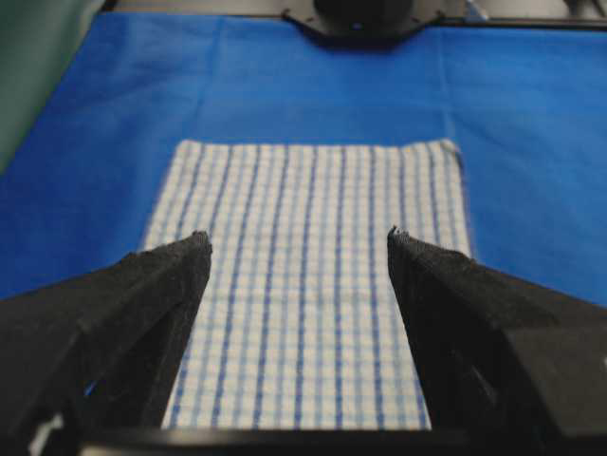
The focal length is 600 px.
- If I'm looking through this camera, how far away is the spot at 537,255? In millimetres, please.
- 475 mm from the camera.
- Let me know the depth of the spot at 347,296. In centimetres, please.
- Roughly 45.1 cm from the viewpoint.
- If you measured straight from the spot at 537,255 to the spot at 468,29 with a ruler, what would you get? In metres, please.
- That's roughly 0.357 m.
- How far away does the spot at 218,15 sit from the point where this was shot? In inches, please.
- Close to 30.0 in.
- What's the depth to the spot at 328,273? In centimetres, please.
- Roughly 46.7 cm.
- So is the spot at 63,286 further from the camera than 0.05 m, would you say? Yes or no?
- yes
